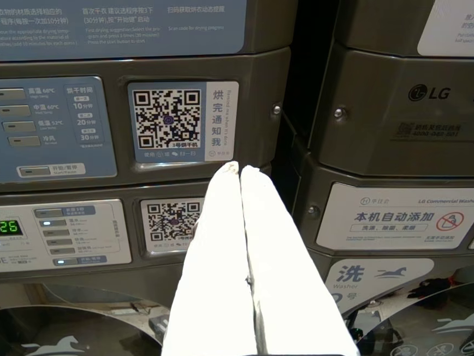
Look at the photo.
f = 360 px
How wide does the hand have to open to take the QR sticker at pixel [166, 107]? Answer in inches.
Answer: 2.5 inches
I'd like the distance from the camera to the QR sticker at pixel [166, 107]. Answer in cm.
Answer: 33.1 centimetres
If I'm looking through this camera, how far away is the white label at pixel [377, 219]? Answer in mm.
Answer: 444 millimetres
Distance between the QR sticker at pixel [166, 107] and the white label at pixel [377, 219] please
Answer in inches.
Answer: 11.6 inches
